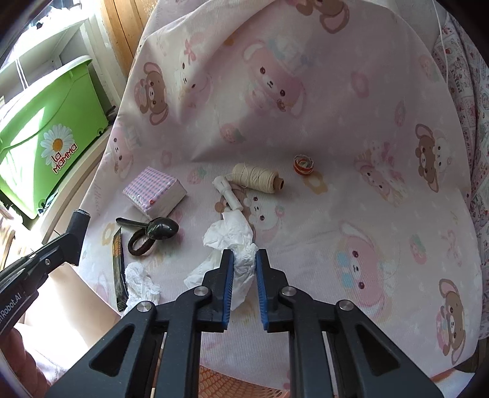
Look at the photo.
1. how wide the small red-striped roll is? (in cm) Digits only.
2.4
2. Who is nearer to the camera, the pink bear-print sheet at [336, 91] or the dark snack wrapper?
pink bear-print sheet
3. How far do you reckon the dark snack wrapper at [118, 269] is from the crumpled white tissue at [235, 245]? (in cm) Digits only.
13.6
